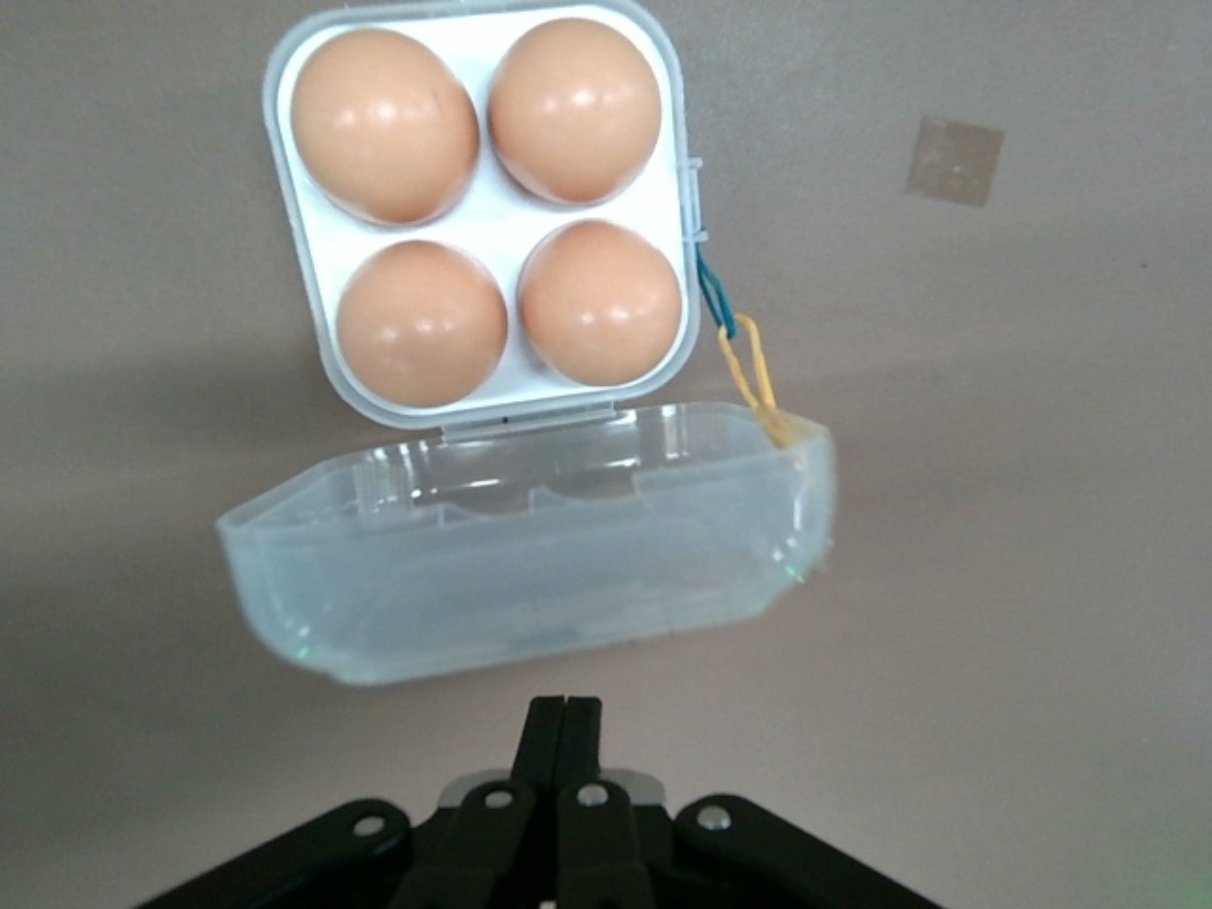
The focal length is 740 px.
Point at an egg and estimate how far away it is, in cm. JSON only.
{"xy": [385, 127], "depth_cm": 15.8}
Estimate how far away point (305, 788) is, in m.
0.27
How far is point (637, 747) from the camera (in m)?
0.29
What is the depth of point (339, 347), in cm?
18.2
